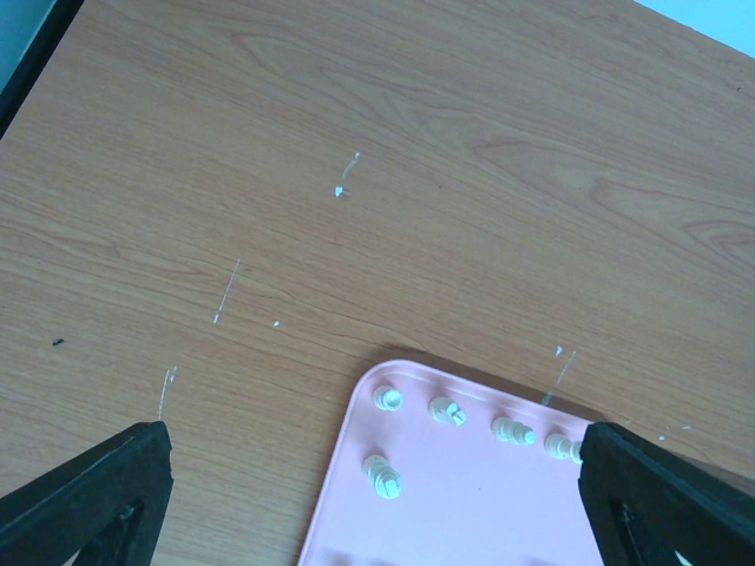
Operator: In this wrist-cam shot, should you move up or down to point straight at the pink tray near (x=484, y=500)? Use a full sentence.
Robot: As shown by the wrist cam, the gripper reaches the pink tray in aim by moving down.
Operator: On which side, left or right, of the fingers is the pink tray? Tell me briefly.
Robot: Measured against the claw, the pink tray lies right.
